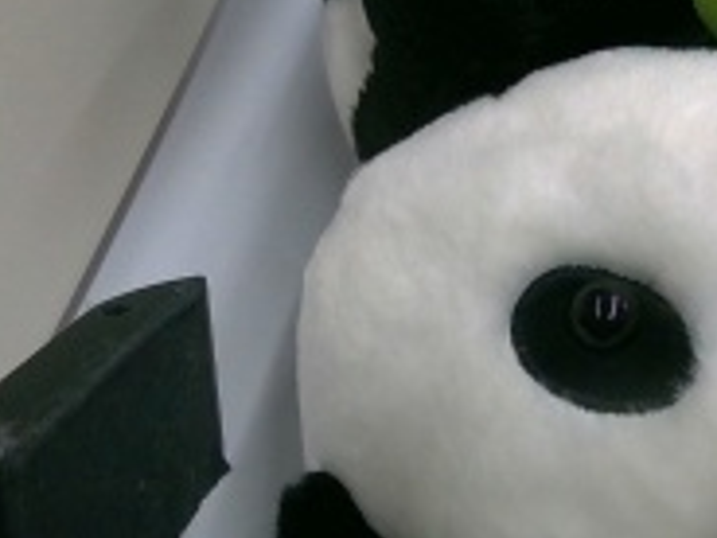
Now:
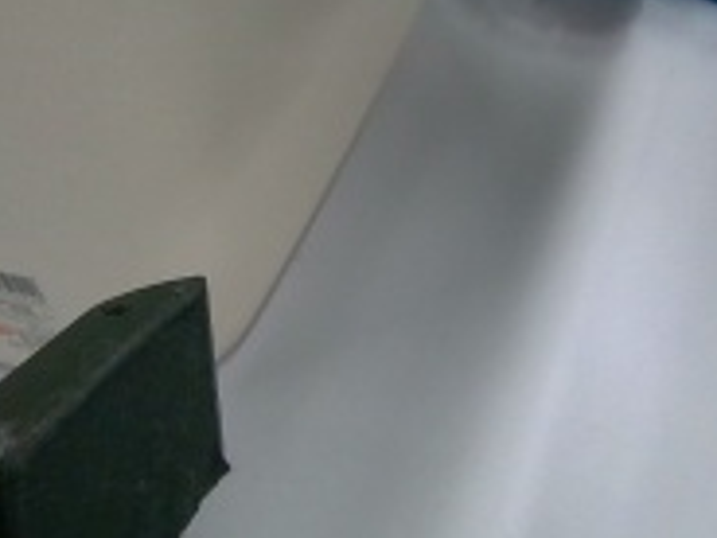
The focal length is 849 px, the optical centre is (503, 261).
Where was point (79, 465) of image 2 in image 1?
on the gripper
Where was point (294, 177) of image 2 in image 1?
[46, 219]
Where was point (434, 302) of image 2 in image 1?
[255, 346]
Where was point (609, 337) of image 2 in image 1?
hidden
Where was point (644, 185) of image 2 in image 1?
hidden
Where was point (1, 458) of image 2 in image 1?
on the gripper
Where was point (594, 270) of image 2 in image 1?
hidden
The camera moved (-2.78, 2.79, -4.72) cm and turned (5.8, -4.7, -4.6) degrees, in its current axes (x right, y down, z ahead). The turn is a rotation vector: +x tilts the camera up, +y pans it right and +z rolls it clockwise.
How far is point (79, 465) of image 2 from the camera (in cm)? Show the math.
In image 1: it moves with the camera, so can't triangulate
Depth ≈ 6.8 cm
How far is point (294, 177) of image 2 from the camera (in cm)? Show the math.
In image 1: (46, 219)
Lens distortion: small
Corrected for the turn = (46, 219) rotated by (-5.8, 4.7, 4.6) degrees = (134, 273)
Parallax in x = 134 − 294 = -160 px
Pixels from centre = 134 − 503 = -369 px
Depth = (focal length × move right − pixels from centre × move ahead) / parallax = (849 × (-2.78) − (-369) × (-4.72)) / (-160) = (-2360.22 − 1741.68) / (-160) = -4101.9 / (-160) = 25.6 cm
